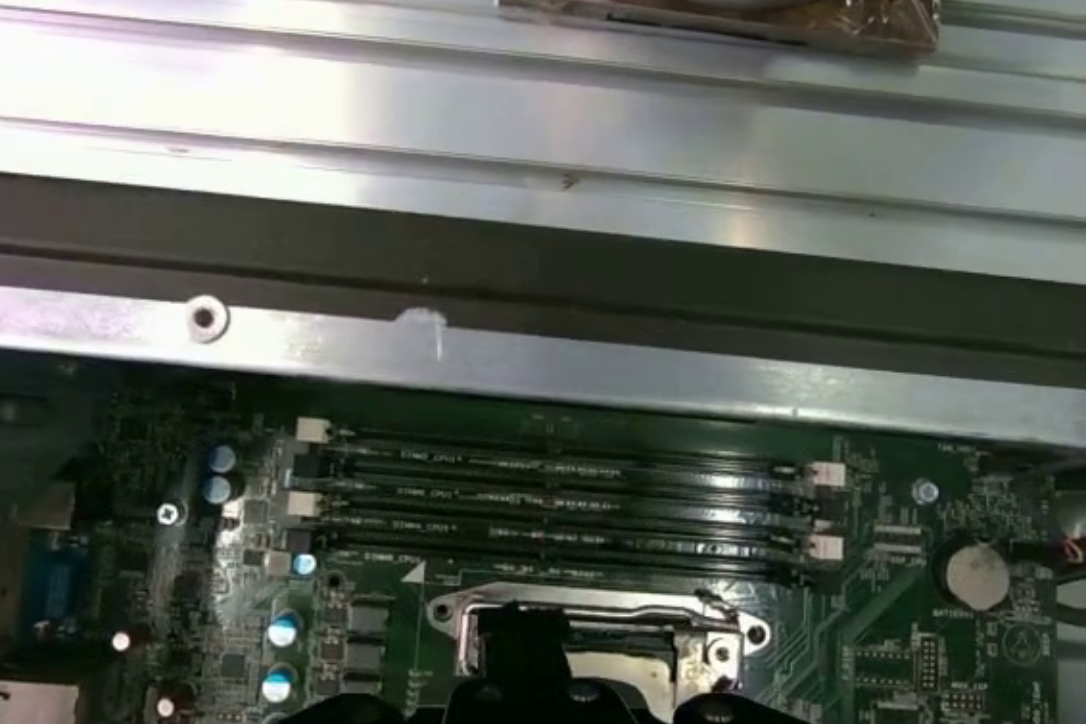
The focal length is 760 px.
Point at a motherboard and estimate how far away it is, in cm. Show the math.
Position in the image: (283, 542)
Edge pixels: (25, 586), (1054, 586)
Size in the image = 1054 - 25 = 1029 px
Actual size ≈ 30.8 cm
Depth = focal length × actual size / size in the image = 760 × 30.8 / 1029 = 22.7 cm
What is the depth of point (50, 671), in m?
0.196
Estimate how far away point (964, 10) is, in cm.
28.4
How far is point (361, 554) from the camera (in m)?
0.226
